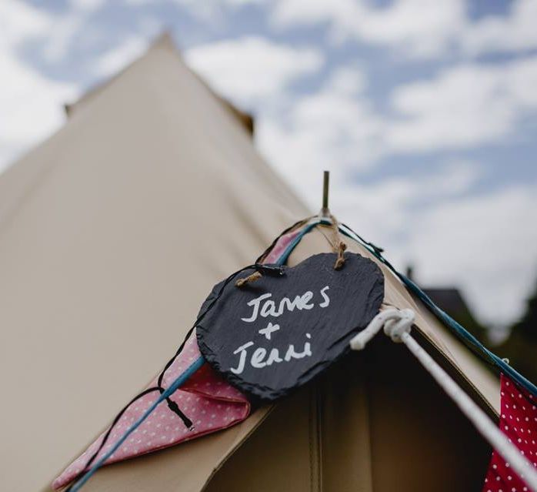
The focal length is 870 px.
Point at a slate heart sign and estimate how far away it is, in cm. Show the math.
Pixel: (288, 322)
Opposite edges: (208, 362), (382, 277)
Size in pixels = √((382 − 208)² + (362 − 277)²) = 194 px
Real size ≈ 14.2 cm
Depth = focal length × real size ÷ size in pixels = 870 × 14.2 ÷ 194 = 63.7 cm
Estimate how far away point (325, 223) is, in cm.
76.0
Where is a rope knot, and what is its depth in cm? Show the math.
Pixel: (399, 325)
Opposite edges: (389, 336), (412, 311)
Size in pixels = √((412 − 389)² + (336 − 311)²) = 34 px
Real size ≈ 2.4 cm
Depth = focal length × real size ÷ size in pixels = 870 × 2.4 ÷ 34 = 61.4 cm
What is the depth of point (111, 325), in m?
0.779
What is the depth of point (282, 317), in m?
0.641
